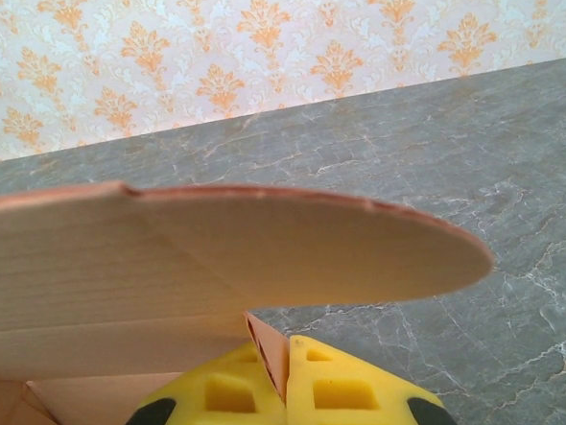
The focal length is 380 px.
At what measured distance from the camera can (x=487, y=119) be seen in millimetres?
342

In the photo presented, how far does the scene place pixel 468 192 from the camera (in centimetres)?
27.0

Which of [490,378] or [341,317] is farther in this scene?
[341,317]

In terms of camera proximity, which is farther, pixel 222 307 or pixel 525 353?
pixel 525 353

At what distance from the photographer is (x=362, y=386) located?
0.070 m

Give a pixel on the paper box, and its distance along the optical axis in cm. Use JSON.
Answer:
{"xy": [221, 248], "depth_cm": 5.0}

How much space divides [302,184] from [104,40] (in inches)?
11.99

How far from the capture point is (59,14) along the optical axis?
16.56 inches

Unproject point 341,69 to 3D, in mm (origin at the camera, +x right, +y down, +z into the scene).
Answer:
(69, -167, 436)

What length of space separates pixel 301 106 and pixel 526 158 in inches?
9.94

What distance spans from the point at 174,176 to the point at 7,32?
272 mm

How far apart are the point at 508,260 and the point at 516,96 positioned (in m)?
0.228

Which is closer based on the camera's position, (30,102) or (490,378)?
(490,378)

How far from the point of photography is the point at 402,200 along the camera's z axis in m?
0.279

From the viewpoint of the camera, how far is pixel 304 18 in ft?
1.332

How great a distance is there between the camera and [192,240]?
48 mm

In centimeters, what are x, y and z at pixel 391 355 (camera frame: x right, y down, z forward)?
(5.5, 7.3, 18.8)

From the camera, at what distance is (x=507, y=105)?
0.354 meters
